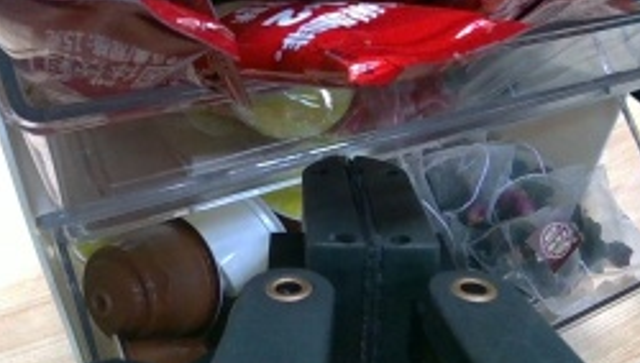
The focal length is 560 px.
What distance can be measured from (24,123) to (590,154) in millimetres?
278

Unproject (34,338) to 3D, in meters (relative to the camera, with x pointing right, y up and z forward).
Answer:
(-0.137, -0.075, 0.259)

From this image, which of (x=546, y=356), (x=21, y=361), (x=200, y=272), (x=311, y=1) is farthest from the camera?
(x=21, y=361)

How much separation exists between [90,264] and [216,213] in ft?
0.159

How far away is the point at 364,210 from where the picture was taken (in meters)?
0.099

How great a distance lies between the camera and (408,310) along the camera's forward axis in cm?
8.9

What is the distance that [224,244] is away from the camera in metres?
0.208

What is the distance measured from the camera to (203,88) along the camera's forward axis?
0.082 meters

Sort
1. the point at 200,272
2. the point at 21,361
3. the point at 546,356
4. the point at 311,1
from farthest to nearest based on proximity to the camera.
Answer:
the point at 21,361
the point at 200,272
the point at 311,1
the point at 546,356

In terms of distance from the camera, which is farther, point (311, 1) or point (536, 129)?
point (536, 129)

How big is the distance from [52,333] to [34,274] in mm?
37

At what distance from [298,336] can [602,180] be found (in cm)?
26.3

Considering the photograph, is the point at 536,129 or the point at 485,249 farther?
the point at 536,129

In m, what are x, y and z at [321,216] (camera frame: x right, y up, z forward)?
(0.000, -0.006, 0.097)

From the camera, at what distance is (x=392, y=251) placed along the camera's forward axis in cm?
8.8

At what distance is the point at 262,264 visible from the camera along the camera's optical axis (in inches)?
8.35

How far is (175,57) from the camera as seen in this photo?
0.204ft

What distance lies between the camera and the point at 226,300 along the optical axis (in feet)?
0.690

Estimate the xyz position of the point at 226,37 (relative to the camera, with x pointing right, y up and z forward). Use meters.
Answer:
(-0.010, 0.015, 0.058)

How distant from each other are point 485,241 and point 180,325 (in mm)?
144

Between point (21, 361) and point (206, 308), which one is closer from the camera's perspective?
point (206, 308)

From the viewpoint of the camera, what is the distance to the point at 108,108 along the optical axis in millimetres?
81

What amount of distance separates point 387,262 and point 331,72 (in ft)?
0.114
